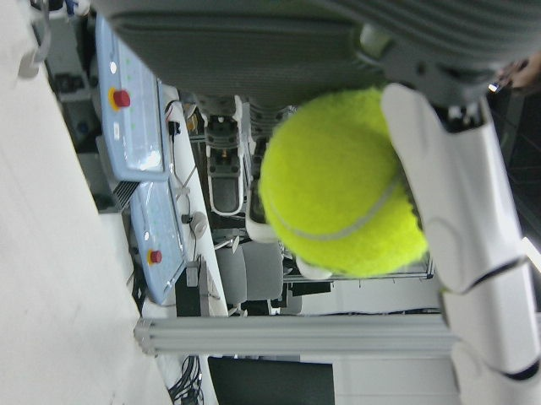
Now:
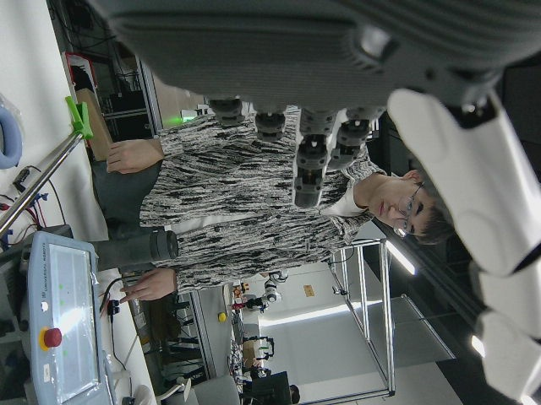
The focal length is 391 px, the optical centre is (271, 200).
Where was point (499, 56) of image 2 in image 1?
on the gripper
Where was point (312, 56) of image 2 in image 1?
on the gripper
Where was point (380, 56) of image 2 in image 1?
on the gripper
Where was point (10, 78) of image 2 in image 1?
out of view
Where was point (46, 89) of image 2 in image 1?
out of view
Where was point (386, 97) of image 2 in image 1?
on the gripper
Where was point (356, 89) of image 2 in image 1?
on the gripper
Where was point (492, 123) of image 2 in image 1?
on the gripper
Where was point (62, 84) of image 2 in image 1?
out of view
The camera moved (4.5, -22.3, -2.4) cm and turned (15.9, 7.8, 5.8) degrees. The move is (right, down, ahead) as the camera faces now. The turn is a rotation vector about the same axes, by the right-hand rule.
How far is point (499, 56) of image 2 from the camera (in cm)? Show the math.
Match in image 1: it moves with the camera, so can't triangulate
Estimated depth ≈ 6.6 cm
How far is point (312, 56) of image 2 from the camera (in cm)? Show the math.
Match in image 1: it moves with the camera, so can't triangulate
Estimated depth ≈ 7.8 cm
